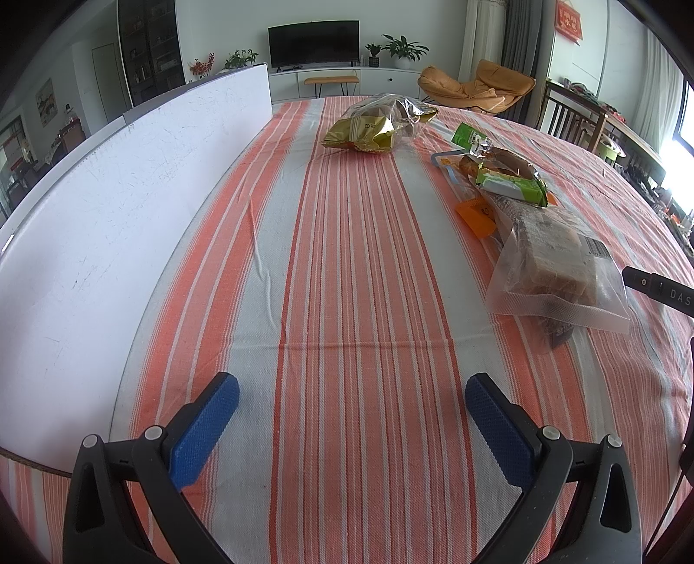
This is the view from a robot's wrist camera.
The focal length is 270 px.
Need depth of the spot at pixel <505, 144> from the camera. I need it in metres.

Roughly 0.31m.

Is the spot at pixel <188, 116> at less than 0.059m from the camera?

No.

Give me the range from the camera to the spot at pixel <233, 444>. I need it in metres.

Roughly 0.10m.

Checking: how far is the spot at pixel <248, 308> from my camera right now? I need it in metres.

Roughly 0.14m.

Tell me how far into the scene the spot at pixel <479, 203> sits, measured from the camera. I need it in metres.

Roughly 0.18m.

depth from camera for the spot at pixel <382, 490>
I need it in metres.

Roughly 0.09m.

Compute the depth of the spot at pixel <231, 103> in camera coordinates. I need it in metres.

Roughly 0.21m.

